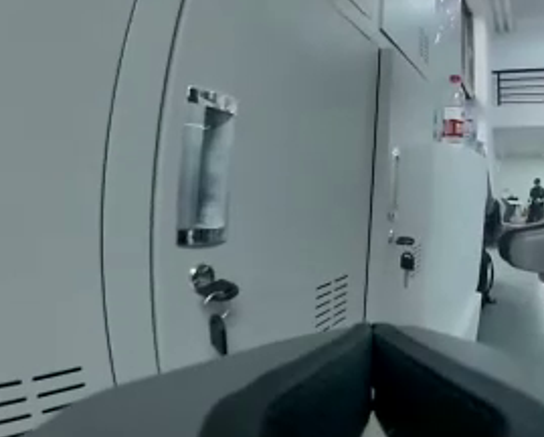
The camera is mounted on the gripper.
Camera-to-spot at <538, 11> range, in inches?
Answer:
Roughly 131.1 inches
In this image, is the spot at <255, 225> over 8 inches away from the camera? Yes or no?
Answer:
Yes
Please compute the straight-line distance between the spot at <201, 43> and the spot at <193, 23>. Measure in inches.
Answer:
Roughly 0.6 inches
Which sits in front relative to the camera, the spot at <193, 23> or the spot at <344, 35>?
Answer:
The spot at <193, 23>
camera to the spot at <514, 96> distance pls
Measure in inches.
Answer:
Roughly 158.8 inches
